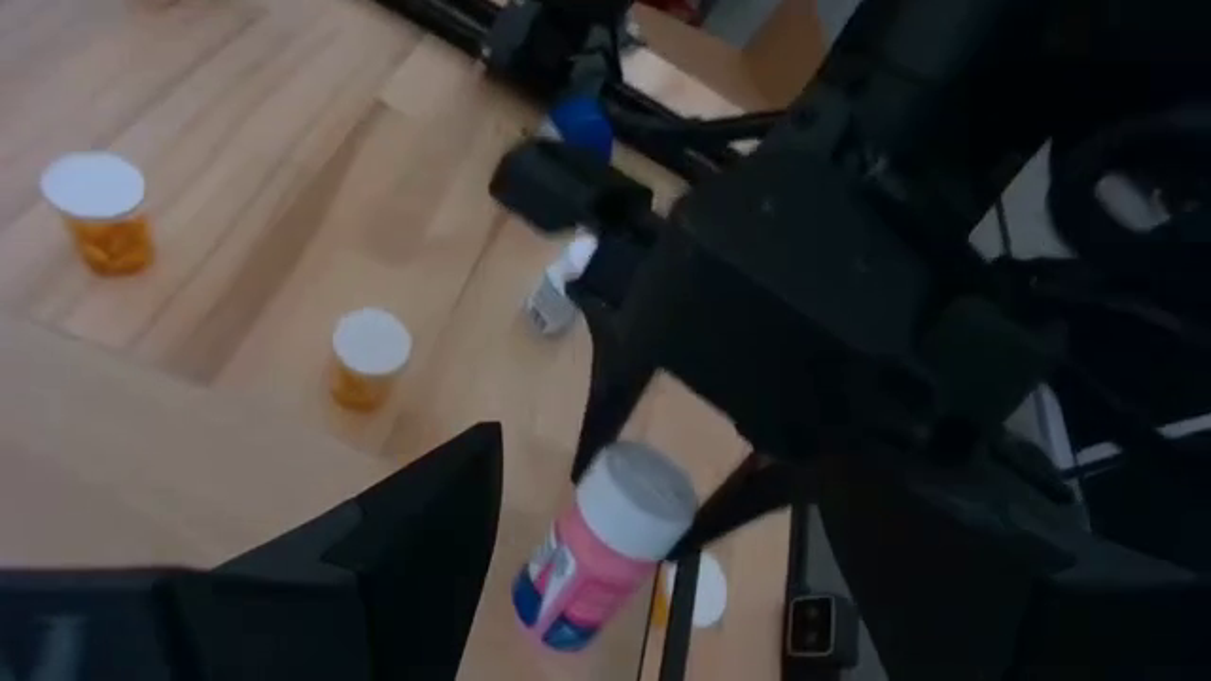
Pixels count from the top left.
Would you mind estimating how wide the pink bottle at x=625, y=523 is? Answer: 1.4 inches.
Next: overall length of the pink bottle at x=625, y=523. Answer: 3.3 inches.
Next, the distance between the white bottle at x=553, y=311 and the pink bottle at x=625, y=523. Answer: 11.9 inches.
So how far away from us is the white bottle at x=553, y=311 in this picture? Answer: 19.1 inches.
